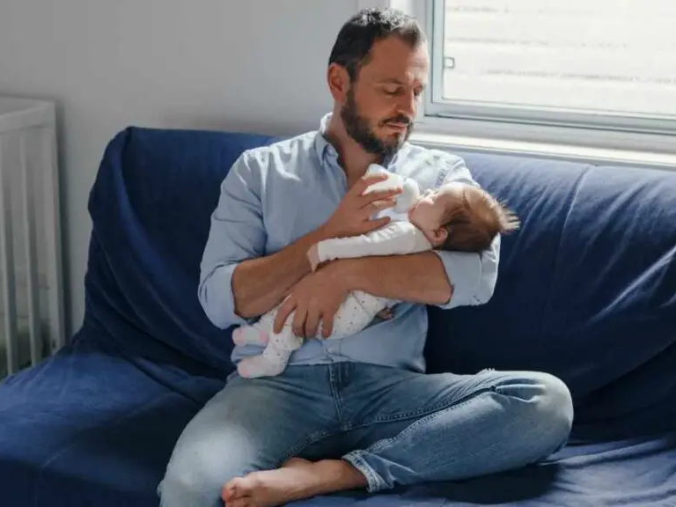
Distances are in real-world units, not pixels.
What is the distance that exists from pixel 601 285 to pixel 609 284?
0.02 meters

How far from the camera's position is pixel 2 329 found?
10.4 ft

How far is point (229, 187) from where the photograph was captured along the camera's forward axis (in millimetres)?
2256

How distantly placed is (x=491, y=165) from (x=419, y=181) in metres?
0.28

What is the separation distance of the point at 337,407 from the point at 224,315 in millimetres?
271

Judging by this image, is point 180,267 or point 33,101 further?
point 33,101

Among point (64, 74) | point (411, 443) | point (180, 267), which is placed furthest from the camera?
point (64, 74)

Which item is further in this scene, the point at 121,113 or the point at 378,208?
the point at 121,113

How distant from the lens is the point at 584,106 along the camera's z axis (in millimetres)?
2775

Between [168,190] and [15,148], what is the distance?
0.67 meters

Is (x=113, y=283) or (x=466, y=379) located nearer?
(x=466, y=379)

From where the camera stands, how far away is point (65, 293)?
127 inches

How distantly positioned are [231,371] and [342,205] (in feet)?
1.96

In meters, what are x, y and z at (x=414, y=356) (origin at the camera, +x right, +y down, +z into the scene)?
(0.15, 0.20, 2.29)

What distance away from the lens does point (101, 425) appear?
2302 millimetres

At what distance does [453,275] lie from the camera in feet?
6.93

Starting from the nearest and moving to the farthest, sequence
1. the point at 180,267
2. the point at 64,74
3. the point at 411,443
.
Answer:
the point at 411,443 < the point at 180,267 < the point at 64,74

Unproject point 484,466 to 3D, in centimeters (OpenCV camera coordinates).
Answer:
(25, 37, 203)

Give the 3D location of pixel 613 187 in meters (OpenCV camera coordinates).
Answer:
(0.55, -0.13, 2.32)

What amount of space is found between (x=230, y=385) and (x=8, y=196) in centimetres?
105

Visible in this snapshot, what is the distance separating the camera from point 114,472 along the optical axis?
6.94ft

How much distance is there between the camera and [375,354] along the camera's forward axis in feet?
7.28

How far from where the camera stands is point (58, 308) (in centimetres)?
314
